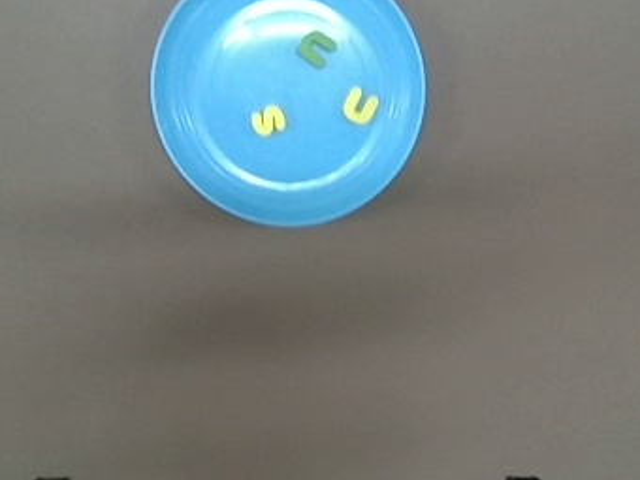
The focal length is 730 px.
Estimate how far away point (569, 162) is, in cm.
58.1
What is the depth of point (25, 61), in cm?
52.7
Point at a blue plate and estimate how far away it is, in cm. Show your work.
Location: (287, 68)
Opposite edges: (151, 87), (424, 87)
Size in pixels = 424 - 151 = 273 px
True size ≈ 19.7 cm
Distance from the camera = focal length * true size / size in pixels = 730 * 19.7 / 273 = 52.7 cm
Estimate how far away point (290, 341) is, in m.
0.594
